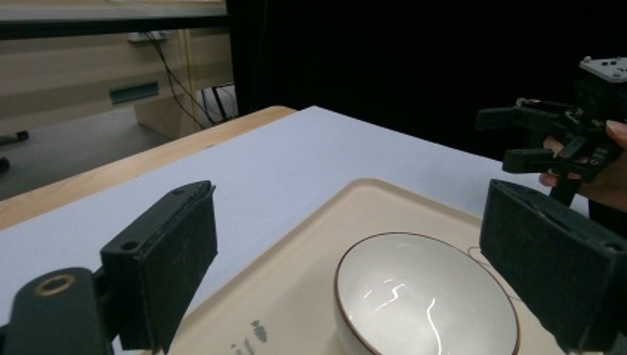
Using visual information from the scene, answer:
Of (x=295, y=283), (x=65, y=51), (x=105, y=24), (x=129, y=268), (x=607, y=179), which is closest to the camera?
(x=129, y=268)

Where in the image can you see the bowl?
(425, 301)

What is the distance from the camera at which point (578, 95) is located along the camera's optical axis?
340 millimetres

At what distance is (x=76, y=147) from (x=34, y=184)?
0.354m

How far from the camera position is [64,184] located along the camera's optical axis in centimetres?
41.2

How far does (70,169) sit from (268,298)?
1652mm

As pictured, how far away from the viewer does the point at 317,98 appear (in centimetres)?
124.1

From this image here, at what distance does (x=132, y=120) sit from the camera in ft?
6.631

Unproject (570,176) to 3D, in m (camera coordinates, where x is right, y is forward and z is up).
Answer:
(0.257, 0.319, 0.001)

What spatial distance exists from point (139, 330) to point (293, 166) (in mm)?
408

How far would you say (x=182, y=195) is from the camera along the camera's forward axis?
84mm

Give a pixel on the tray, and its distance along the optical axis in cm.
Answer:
[311,244], 32.9 cm

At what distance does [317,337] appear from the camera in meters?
0.244

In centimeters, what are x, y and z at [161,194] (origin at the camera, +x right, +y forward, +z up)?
(-18.3, 38.6, -2.0)

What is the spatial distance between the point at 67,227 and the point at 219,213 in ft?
0.493

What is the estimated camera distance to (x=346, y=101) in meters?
1.149

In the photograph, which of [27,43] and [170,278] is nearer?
[170,278]

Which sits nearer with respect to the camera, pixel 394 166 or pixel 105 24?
pixel 394 166

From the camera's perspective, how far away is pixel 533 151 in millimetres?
299
